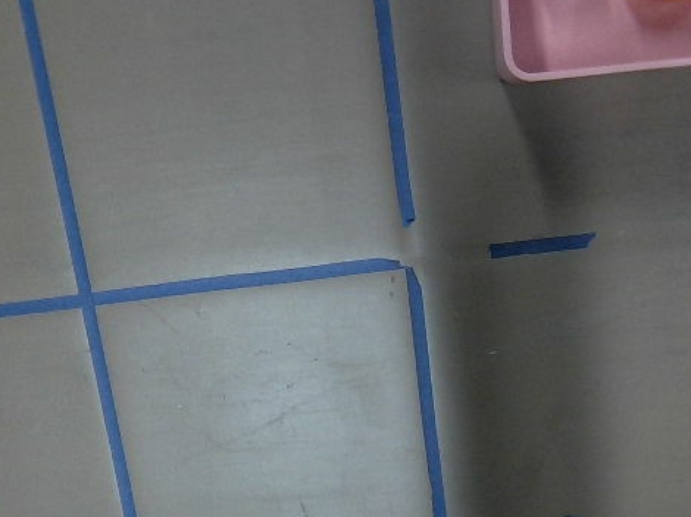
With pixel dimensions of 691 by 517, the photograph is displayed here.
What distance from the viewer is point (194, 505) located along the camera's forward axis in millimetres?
526

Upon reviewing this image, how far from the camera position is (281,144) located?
48.1 centimetres

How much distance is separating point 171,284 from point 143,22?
0.181 m

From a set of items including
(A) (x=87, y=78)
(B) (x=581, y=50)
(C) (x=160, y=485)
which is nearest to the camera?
(B) (x=581, y=50)

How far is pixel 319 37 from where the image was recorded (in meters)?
0.469

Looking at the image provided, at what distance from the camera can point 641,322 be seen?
0.476 metres

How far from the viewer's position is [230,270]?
49.8 centimetres

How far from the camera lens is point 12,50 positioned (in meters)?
0.488

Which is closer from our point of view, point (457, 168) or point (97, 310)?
point (457, 168)

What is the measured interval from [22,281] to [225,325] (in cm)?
15.2

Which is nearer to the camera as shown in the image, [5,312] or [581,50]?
[581,50]

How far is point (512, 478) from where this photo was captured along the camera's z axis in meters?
0.501

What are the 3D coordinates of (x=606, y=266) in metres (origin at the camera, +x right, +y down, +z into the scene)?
(0.184, 0.006, 0.473)

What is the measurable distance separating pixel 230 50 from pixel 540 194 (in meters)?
0.234

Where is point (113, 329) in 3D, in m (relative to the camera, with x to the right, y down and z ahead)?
(-0.170, 0.053, 0.511)

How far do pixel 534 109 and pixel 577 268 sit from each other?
0.114 meters

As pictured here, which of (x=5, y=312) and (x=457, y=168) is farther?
(x=5, y=312)

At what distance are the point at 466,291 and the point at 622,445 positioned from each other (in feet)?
0.543

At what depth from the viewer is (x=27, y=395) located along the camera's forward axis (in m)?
0.525

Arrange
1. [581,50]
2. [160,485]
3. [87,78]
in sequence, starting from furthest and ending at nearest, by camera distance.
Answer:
[160,485] > [87,78] > [581,50]

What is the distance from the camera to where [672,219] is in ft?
1.522

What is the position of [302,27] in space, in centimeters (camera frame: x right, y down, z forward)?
(-2.9, -15.6, 46.9)

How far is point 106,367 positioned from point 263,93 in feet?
0.767
